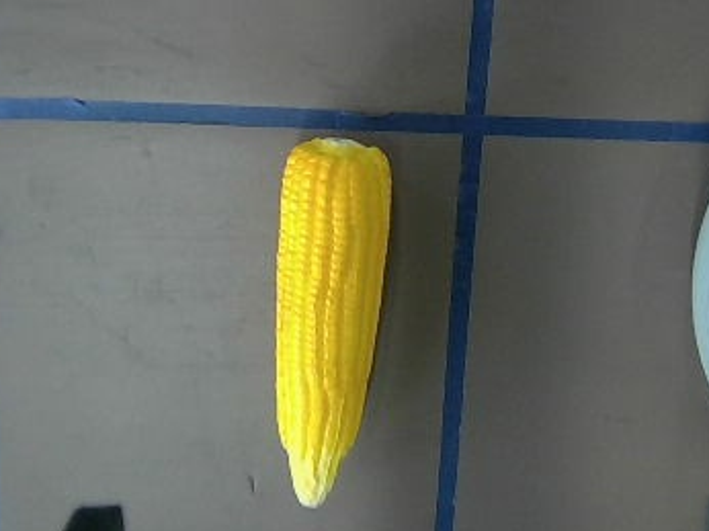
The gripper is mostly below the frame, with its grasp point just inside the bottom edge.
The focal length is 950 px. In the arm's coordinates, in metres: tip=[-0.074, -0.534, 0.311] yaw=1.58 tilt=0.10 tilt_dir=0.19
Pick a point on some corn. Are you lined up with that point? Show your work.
Corn: at (335, 179)
Going straight down, the gripper lands at: (350, 192)
Offset right in the image ≈ -0.007 m
Offset up in the image ≈ 0.006 m
Image right, in the arm's axes = (cos(yaw), sin(yaw)) = (cos(1.58), sin(1.58)) = (-0.009, 1.000)
Image up, in the arm's axes = (-sin(yaw), cos(yaw)) = (-1.000, -0.009)
Move = offset right × image right + offset up × image up = -0.007 × (-0.009, 1.000) + 0.006 × (-1.000, -0.009) = (-0.006, -0.007) m
New position = tip + move = (-0.074, -0.534) + (-0.006, -0.007) = (-0.080, -0.541) m
Length of the move = √((-0.006)² + (-0.007)²) = 0.009 m
Lined up (within 0.02 m)? 0.009 < 0.02, so yes
